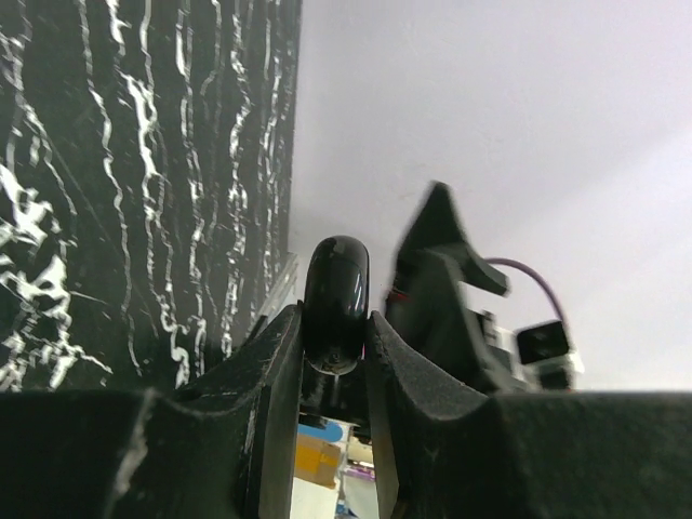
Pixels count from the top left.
Measure how far the spot at (47, 89) and the spot at (256, 154) are from each other. (Unit: millimetres) Format: JSON
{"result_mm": 309}
camera to the spot at (328, 191) distance pls
(Unit: millimetres) Format: JSON
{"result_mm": 722}
Which sits closer to the camera, the spot at (669, 114) or the spot at (431, 278), in this frame? Format: JSON
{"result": "spot at (431, 278)"}
The spot at (407, 496) and the spot at (60, 117): which is further from the camera? Format: JSON
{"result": "spot at (60, 117)"}
